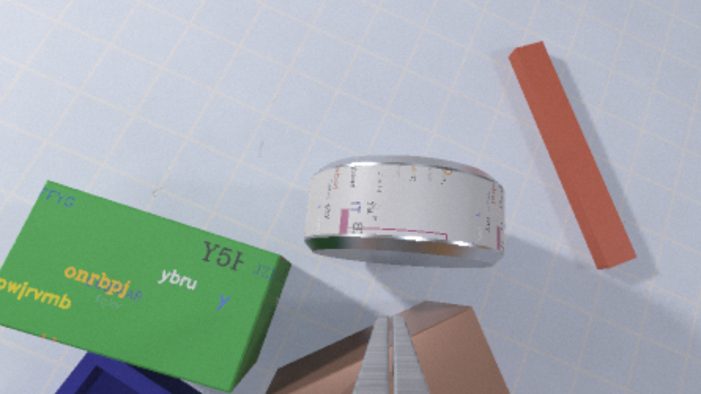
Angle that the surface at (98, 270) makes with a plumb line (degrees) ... 90
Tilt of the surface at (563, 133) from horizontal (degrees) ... 1
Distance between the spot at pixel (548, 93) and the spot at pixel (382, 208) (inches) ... 6.0
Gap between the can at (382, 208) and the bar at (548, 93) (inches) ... 2.6
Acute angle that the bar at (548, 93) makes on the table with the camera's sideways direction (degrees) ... 71
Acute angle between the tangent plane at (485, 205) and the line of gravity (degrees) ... 55
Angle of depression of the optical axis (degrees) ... 78
